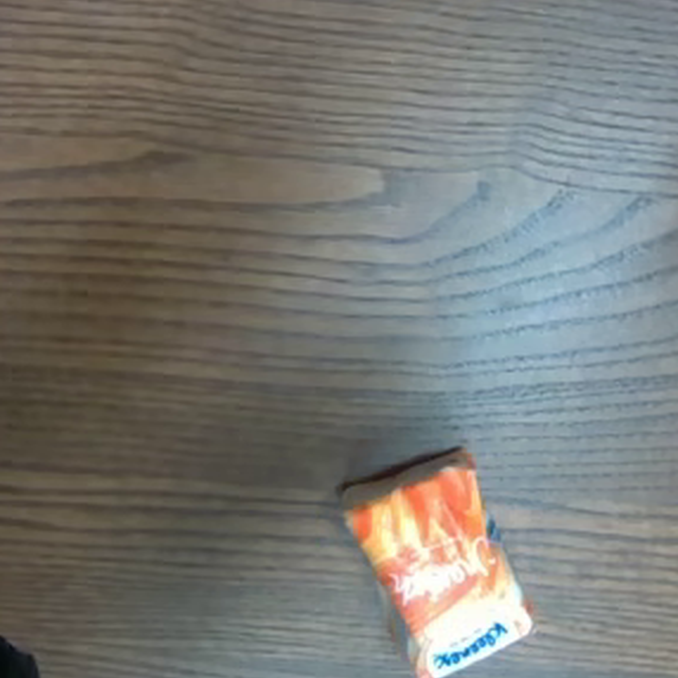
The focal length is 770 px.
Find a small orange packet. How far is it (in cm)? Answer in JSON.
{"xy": [416, 510], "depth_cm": 27.5}
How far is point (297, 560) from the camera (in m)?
0.306
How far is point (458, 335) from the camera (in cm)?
29.8
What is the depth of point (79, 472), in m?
0.295
